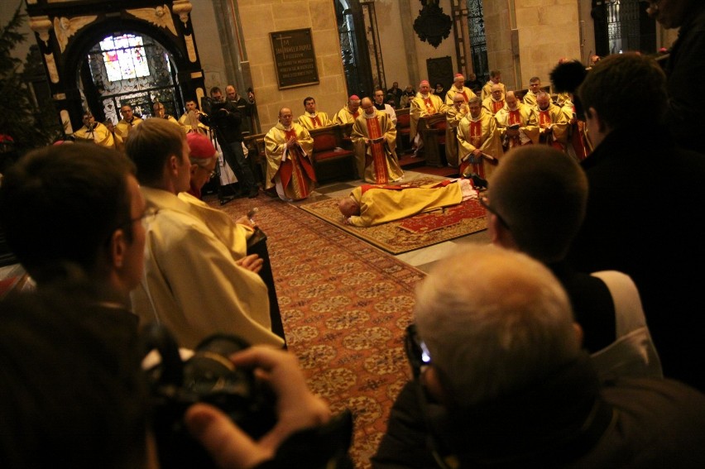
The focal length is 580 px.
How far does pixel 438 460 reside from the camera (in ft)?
3.04

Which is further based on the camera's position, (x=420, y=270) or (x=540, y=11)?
(x=540, y=11)

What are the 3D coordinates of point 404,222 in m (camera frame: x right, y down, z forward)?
(0.61, -0.15, 6.90)

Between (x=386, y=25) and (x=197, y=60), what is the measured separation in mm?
7345

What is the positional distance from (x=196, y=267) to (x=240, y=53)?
34.2 ft

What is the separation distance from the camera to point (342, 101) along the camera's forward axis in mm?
12352

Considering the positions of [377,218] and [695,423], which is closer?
[695,423]

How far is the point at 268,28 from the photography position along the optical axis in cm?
1152

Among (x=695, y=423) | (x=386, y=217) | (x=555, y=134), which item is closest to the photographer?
(x=695, y=423)

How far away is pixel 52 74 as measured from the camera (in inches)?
420

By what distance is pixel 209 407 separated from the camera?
2.47 ft

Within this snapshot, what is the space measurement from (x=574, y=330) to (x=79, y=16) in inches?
474

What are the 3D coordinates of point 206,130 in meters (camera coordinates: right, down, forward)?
(-2.65, -1.89, 10.56)

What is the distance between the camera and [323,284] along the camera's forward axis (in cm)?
512

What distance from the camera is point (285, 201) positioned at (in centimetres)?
991

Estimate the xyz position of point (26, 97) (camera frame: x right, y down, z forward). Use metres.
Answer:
(-2.37, -1.00, 4.22)

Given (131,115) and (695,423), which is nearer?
(695,423)

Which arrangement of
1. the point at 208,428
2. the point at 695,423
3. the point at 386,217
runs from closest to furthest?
the point at 208,428 → the point at 695,423 → the point at 386,217

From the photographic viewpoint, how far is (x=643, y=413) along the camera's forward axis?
0.92 m

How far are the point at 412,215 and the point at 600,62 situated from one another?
5279 mm

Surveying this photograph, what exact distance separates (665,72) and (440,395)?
2187 mm

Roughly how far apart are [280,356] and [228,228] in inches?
70.7

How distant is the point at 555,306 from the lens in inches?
33.3
